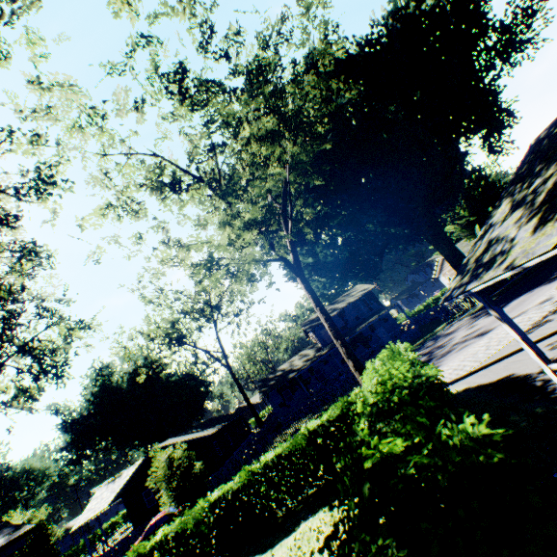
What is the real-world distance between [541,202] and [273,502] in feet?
47.6

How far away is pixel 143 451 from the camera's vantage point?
60.5 meters

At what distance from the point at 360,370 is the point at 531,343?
1041 cm

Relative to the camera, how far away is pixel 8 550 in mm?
3288

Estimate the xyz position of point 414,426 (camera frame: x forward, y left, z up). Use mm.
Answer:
(3895, -1672, -1814)

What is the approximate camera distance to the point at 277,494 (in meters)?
13.6

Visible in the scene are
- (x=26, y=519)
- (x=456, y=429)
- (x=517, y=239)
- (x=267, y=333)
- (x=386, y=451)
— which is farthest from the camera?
(x=267, y=333)

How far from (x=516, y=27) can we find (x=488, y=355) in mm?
25369

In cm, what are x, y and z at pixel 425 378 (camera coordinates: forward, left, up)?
(545, -253, -171)

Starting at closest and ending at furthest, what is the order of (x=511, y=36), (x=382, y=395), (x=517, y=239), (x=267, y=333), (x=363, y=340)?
(x=517, y=239)
(x=382, y=395)
(x=511, y=36)
(x=363, y=340)
(x=267, y=333)

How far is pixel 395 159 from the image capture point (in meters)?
30.2

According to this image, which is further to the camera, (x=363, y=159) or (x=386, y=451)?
(x=363, y=159)

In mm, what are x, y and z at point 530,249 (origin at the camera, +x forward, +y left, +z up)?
(5359, -4283, 511)

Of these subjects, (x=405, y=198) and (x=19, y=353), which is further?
(x=405, y=198)

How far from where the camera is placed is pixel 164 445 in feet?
108

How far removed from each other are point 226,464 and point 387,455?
37242mm

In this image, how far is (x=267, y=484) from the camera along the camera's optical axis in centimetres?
1310

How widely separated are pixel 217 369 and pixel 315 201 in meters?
34.9

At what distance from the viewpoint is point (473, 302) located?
101ft

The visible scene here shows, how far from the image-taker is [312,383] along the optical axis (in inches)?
1625

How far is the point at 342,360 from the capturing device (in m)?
41.7

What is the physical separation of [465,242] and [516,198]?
147 ft

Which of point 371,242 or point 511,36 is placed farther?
point 371,242
